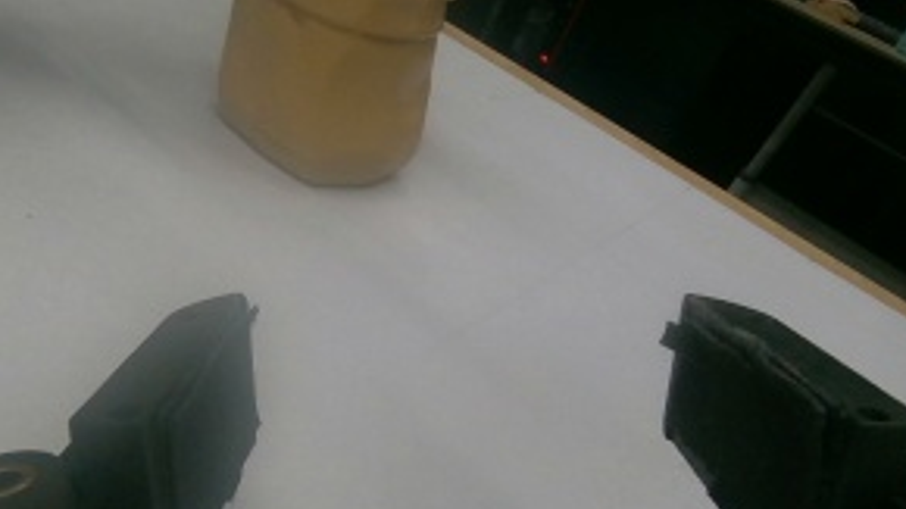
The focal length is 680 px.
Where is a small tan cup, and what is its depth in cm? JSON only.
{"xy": [332, 23], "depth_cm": 22.4}
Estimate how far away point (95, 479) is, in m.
0.069
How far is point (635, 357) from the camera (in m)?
0.245
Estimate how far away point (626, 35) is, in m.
1.623
